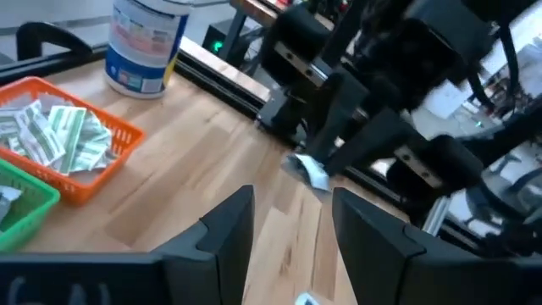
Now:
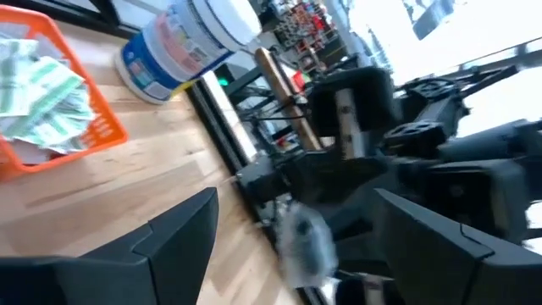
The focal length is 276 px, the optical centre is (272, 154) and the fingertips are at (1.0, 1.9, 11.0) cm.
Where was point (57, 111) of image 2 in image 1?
[84, 140]
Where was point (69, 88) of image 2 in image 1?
[81, 120]
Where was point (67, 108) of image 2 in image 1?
[89, 135]
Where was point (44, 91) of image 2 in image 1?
[66, 132]
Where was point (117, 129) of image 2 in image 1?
[134, 131]
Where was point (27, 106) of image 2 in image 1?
[61, 147]
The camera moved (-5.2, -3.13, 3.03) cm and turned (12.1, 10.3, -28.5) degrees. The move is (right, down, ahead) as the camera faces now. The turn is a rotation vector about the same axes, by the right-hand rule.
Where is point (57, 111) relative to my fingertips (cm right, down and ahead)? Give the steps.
Same point in image 1: (84, 140)
Lens distortion: small
With the camera's turn undone = (84, 140) rotated by (-12.1, -10.3, 28.5) degrees = (29, 86)
Shift in x = 29 - 57 = -28 px
Pixels from centre = 29 - 272 = -243 px
Depth = (focal length * move right - pixels from centre * move ahead) / shift = (276 * (-5.2) - (-243) * 3.03) / (-28) = (-1435.2 - (-736.29)) / (-28) = -698.91 / (-28) = 25.0 cm
Right of the camera: about -19.8 cm
Down from the camera: about -4.0 cm
Offset = (right, down, depth) - fingertips = (-19.8, -4.0, 25.0) - (1.0, 1.9, 11.0) = (-20.8, -5.9, 14.0) cm
Between the fingers? no
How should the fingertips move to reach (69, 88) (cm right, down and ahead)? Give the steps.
Same point in image 1: (81, 120)
Lens distortion: small
With the camera's turn undone = (81, 120) rotated by (-12.1, -10.3, 28.5) degrees = (40, 67)
Shift in x = 40 - 69 = -29 px
Pixels from centre = 40 - 272 = -232 px
Depth = (focal length * move right - pixels from centre * move ahead) / shift = (276 * (-5.2) - (-232) * 3.03) / (-29) = (-1435.2 - (-702.96)) / (-29) = -732.24 / (-29) = 25.2 cm
Right of the camera: about -18.9 cm
Down from the camera: about -6.2 cm
Offset = (right, down, depth) - fingertips = (-18.9, -6.2, 25.2) - (1.0, 1.9, 11.0) = (-19.9, -8.1, 14.2) cm
Between the fingers? no
